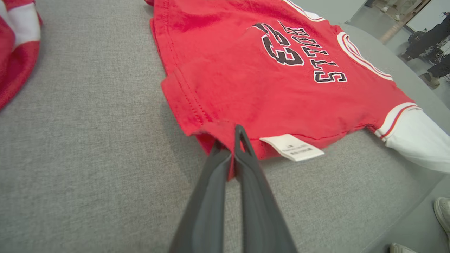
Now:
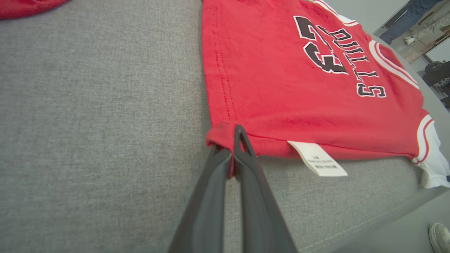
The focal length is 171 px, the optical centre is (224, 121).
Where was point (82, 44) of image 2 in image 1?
[37, 149]
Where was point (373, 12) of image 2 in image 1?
out of view
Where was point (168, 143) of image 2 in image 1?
[146, 243]
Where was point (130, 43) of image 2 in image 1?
[90, 131]
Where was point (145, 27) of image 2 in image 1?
[103, 105]
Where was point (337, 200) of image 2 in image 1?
[331, 242]
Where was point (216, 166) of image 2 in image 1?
on the gripper
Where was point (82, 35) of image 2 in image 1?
[36, 137]
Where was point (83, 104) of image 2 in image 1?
[49, 223]
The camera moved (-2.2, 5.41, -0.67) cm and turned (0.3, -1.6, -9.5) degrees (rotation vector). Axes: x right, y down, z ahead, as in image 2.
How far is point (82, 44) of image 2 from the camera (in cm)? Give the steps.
In image 1: (37, 149)
Lens distortion: too large to triangulate
Depth by eye ≈ 11.9 cm
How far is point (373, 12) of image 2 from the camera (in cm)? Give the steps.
In image 1: out of view, so can't triangulate
Depth by eye ≈ 84.0 cm
